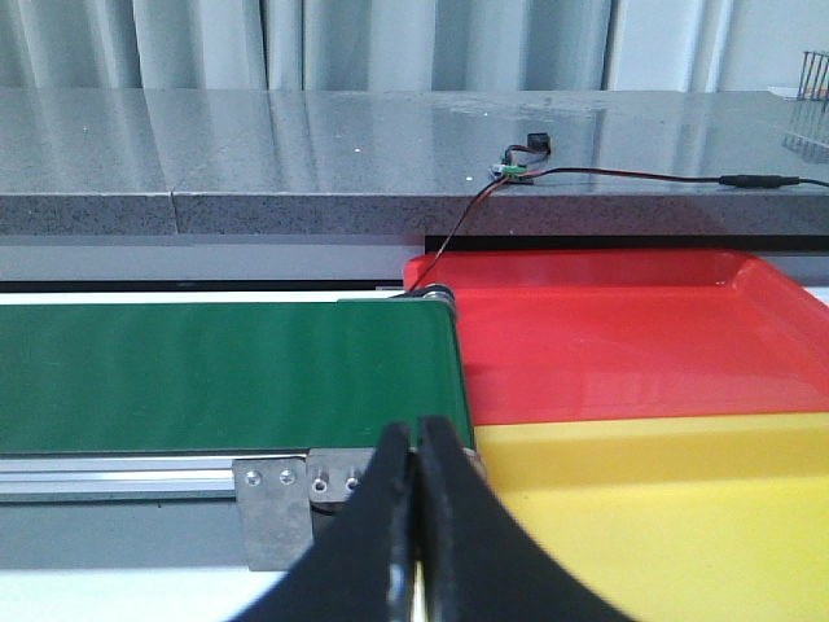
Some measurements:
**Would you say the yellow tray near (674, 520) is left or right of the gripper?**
Right.

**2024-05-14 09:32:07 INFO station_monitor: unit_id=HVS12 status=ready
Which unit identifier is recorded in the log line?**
The recorded unit identifier is HVS12.

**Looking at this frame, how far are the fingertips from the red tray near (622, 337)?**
43.9 cm.

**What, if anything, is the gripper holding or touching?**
The gripper does not appear to be holding or touching anything.

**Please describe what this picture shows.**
The picture shows a green, belt-like surface with a metal side rail beside a red tray and a yellow tray, with a speckled grey counter carrying a small wired device behind them and dark gripper fingers in the foreground.

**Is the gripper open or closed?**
It appears closed.

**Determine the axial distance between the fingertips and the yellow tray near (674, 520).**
18.1 cm.

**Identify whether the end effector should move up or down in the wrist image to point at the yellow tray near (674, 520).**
Down.

